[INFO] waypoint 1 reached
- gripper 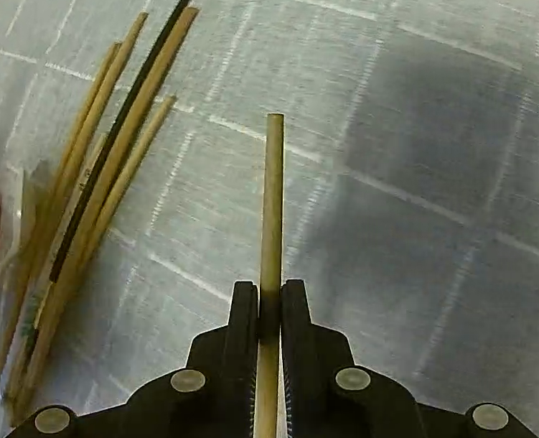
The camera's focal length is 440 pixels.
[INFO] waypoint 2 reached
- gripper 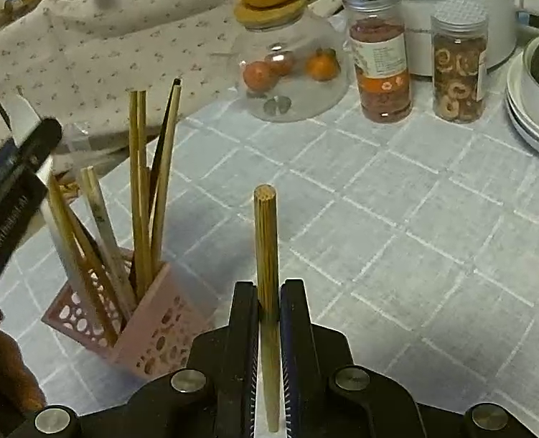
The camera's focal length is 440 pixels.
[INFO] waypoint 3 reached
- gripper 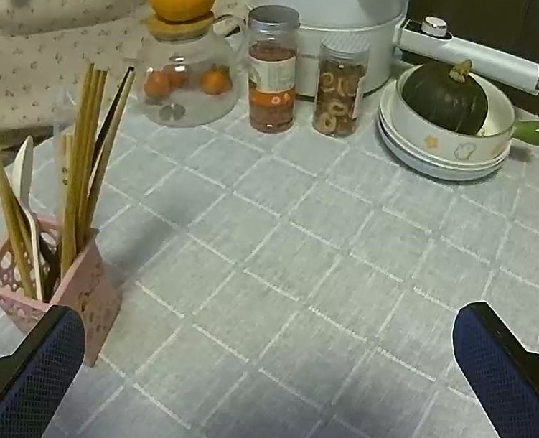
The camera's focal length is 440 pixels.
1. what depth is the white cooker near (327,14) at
18.6 in
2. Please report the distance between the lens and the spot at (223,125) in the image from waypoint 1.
8.1 in
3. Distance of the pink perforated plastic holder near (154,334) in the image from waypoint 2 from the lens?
11.2 in
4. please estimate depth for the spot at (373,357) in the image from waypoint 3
13.8 in
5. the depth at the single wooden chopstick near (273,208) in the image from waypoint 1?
4.9 in
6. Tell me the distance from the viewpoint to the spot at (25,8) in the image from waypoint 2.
23.9 in
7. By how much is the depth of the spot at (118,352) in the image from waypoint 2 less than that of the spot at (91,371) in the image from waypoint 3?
3.2 in
